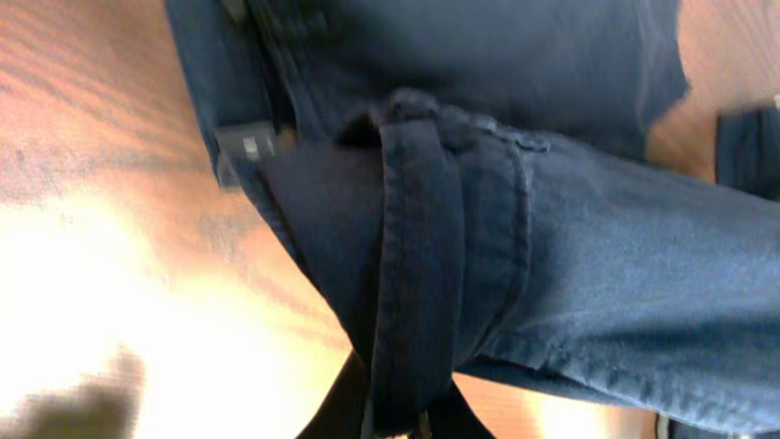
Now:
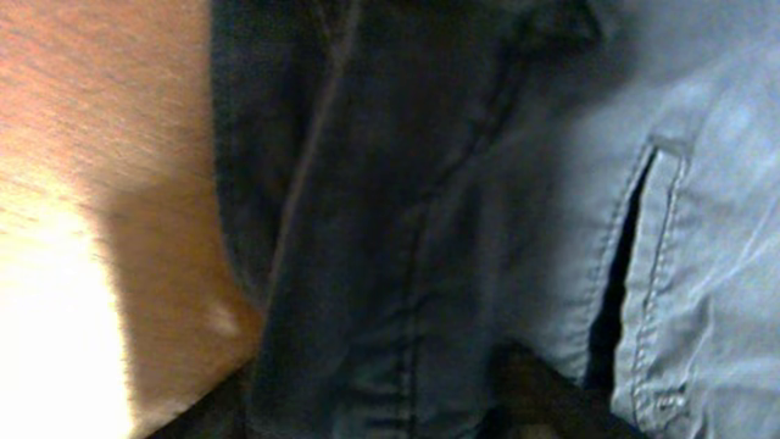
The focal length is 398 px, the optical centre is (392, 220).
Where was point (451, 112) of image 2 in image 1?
out of view
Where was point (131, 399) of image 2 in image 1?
out of view
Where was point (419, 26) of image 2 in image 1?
out of view
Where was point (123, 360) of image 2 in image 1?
out of view
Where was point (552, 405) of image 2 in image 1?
on the gripper
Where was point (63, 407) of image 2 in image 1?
out of view
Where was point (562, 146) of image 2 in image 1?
out of view
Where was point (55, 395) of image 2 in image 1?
out of view
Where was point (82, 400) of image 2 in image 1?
out of view
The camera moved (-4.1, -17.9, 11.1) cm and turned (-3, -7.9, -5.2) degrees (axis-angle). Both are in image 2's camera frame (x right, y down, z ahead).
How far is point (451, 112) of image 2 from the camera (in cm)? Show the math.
Match in image 1: out of view, so can't triangulate
Depth ≈ 8.9 cm
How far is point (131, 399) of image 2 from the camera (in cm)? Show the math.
Match in image 1: out of view, so can't triangulate
Depth ≈ 8.5 cm
